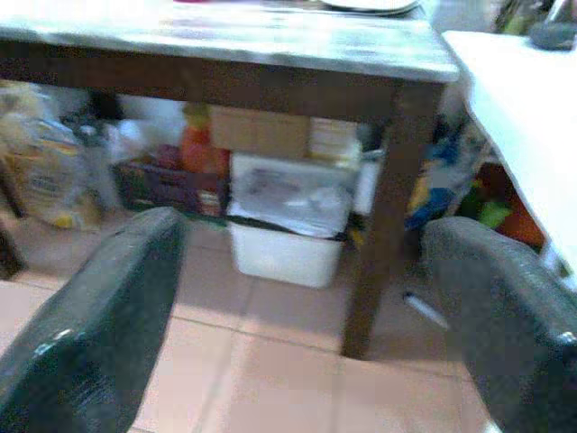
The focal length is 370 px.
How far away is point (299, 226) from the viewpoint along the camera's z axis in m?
0.915

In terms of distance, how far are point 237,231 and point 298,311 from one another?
10.82 inches

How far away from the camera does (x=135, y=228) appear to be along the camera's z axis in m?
0.081

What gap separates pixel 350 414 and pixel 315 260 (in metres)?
0.369

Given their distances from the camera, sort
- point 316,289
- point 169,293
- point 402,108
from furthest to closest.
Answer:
point 316,289, point 402,108, point 169,293

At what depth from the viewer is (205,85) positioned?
55.5cm

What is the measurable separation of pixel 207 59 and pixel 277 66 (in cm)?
10.4

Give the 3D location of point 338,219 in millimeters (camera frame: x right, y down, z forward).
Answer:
(124, 19, 923)

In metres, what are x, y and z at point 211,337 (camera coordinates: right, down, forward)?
(-0.199, 0.319, 0.923)

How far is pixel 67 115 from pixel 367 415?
1.264 m

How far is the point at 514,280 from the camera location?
6.7cm

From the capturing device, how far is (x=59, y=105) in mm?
1173

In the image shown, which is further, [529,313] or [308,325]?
[308,325]

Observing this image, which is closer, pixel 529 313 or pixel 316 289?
pixel 529 313

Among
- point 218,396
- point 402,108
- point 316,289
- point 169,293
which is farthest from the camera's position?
point 316,289

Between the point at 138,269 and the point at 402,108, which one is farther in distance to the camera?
the point at 402,108

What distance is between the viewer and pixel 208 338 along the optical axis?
92.1 cm

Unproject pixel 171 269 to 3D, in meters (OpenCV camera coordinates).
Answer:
(-0.028, 0.014, 0.086)

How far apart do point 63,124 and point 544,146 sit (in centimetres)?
133.7

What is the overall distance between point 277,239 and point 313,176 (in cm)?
22.3

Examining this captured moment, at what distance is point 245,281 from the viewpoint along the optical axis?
1069mm

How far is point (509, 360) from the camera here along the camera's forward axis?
6.7 cm

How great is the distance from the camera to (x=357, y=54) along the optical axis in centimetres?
48.8
